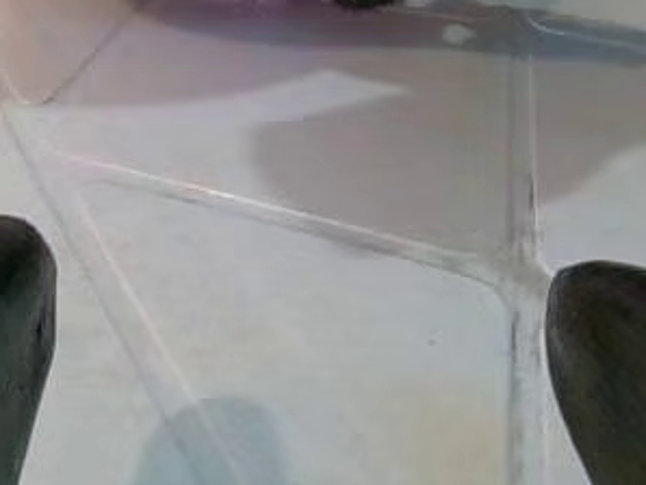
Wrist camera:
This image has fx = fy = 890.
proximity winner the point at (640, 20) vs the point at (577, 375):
point at (577, 375)
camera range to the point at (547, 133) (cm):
20.4
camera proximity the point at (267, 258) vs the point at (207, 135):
point at (267, 258)
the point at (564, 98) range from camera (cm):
21.6
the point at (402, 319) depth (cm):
15.2
